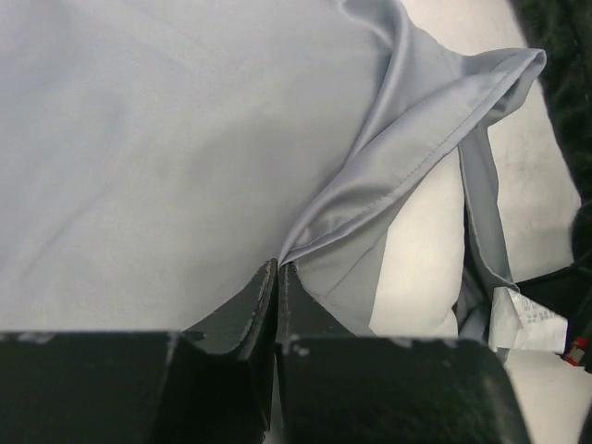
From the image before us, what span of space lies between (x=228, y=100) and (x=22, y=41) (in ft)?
0.484

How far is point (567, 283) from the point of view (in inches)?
10.85

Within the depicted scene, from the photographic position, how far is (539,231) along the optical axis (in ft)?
1.255

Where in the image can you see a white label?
[523, 315]

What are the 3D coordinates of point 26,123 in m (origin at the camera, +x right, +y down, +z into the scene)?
(-0.177, -0.068, 0.238)

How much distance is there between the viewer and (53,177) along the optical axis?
0.761 ft

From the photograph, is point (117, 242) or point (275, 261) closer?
point (275, 261)

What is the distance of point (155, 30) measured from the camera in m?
0.253

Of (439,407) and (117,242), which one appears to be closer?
(439,407)

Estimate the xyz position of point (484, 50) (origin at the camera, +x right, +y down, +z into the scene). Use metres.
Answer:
(0.224, -0.207, 0.424)

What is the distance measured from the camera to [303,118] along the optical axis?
0.772ft

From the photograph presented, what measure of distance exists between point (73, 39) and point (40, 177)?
100 mm

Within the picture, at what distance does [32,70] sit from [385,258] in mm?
262

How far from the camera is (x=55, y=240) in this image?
0.224m

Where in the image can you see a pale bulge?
(425,251)

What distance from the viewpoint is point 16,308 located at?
21.4 cm

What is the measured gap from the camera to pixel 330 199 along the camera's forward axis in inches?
7.02

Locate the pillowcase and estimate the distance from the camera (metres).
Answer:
[140,139], 0.238 metres

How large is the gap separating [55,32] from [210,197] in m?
0.161
